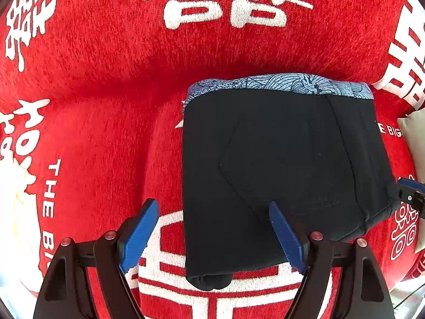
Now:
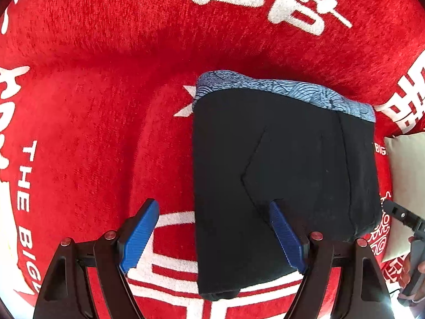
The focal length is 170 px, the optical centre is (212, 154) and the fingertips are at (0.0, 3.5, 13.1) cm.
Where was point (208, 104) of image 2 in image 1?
[192, 111]
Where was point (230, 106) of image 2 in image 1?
[210, 106]
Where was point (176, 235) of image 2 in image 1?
[180, 232]
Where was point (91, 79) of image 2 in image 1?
[104, 105]
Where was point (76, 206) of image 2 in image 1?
[94, 211]
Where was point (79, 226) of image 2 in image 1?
[96, 228]
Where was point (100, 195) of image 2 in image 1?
[115, 201]
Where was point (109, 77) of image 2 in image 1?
[119, 103]
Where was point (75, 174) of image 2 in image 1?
[93, 184]
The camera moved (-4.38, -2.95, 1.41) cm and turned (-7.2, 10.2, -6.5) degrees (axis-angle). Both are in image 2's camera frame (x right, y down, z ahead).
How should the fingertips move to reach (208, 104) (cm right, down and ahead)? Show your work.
Same point in image 1: (192, 111)
Lens distortion: small
Corrected for the turn = (192, 111) rotated by (7.2, -10.2, 6.5) degrees = (166, 81)
Disparity in x = 166 - 208 = -42 px
Pixels from centre = 166 - 212 = -46 px
Depth = (focal length × move right - pixels from centre × move ahead) / disparity = (170 × (-4.38) - (-46) × 1.41) / (-42) = (-744.6 - (-64.86)) / (-42) = -679.74 / (-42) = 16.2 cm
Right of the camera = (x - centre x) × depth / focal length = (208 - 212) × 16.2 / 170 = -0.4 cm
Down from the camera = (y - centre y) × depth / focal length = (104 - 154) × 16.2 / 170 = -4.8 cm
From the fingertips = (right, down, depth) - fingertips = (-0.4, -4.8, 16.2) - (0.0, 3.5, 13.1) = (-0.4, -8.3, 3.1) cm
Would closing now pinch that exact spot? no
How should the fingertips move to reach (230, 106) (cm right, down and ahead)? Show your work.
Same point in image 1: (210, 106)
Lens distortion: small
Corrected for the turn = (210, 106) rotated by (7.2, -10.2, 6.5) degrees = (186, 79)
Disparity in x = 186 - 230 = -44 px
Pixels from centre = 186 - 212 = -26 px
Depth = (focal length × move right - pixels from centre × move ahead) / disparity = (170 × (-4.38) - (-26) × 1.41) / (-44) = (-744.6 - (-36.66)) / (-44) = -707.94 / (-44) = 16.1 cm
Right of the camera ≈ 1.8 cm
Down from the camera ≈ -4.7 cm
From the fingertips = (right, down, depth) - fingertips = (1.8, -4.7, 16.1) - (0.0, 3.5, 13.1) = (1.8, -8.2, 3.0) cm
Would closing now pinch that exact spot? no
